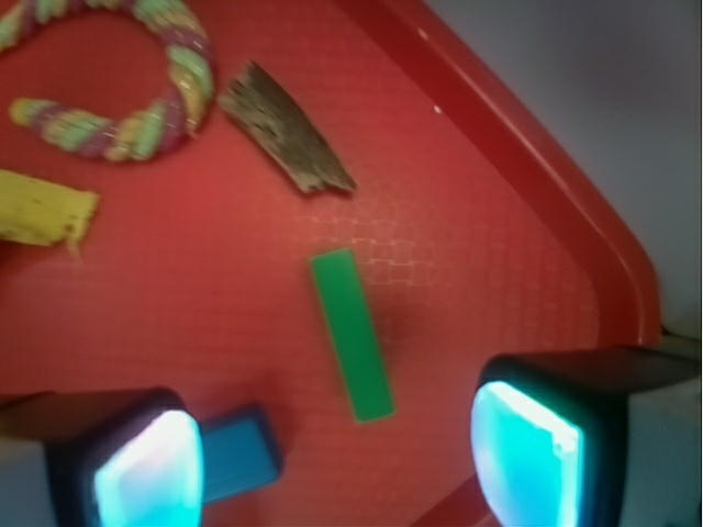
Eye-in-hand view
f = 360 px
Based on this photo, what's the distance between the surface at (56, 339) and the surface at (158, 220)?

7.4 cm

Work out how far the surface at (35, 111) is from the surface at (259, 56).

10.1 cm

Give me the range from the camera to the surface at (35, 111).

14.5 cm

how far away is the surface at (441, 91) from the surface at (271, 337)

13.1 cm

The surface at (271, 337): more than 30 cm from the lens or not?

nope

